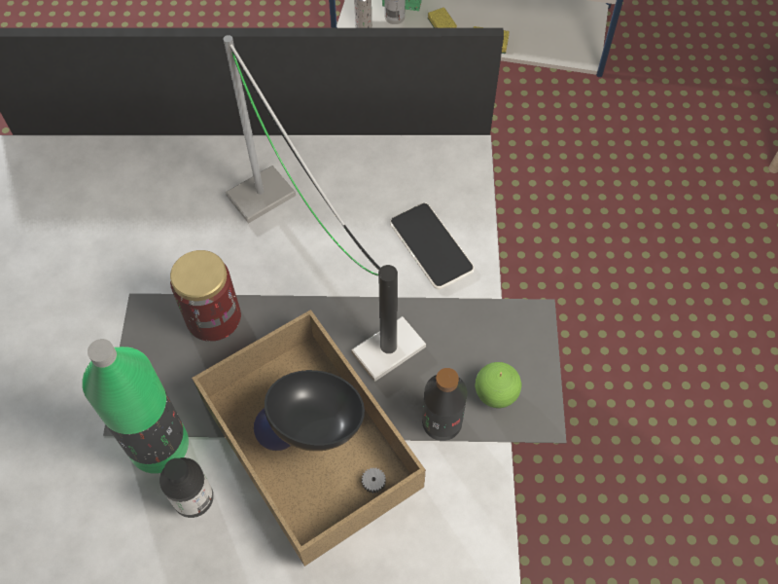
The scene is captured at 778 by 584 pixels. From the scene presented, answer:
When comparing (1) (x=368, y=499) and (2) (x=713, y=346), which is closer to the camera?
(1) (x=368, y=499)

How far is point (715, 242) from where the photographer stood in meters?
2.501

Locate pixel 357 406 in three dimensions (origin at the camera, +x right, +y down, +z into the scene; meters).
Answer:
(-0.045, 0.162, 1.304)

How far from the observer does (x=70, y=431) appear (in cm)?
136.6

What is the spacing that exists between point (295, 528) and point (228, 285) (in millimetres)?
360

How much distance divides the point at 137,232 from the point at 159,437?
17.28 inches

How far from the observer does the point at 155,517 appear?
4.268 ft

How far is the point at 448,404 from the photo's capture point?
4.110 ft

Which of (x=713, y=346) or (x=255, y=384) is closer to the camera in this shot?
(x=255, y=384)

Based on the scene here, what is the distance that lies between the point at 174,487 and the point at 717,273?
1719 mm

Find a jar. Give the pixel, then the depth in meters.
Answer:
(205, 295), 1.320 meters

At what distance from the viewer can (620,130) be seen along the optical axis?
2.697 metres

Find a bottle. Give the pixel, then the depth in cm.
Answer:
(186, 487), 122.0 cm

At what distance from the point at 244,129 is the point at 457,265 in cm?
40.0

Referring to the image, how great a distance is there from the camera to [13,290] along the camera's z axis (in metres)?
1.487

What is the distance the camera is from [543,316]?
1.456 meters

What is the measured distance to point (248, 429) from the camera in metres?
1.361

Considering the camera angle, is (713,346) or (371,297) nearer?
(371,297)

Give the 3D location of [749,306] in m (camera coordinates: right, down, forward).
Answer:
(0.939, 0.037, 2.402)
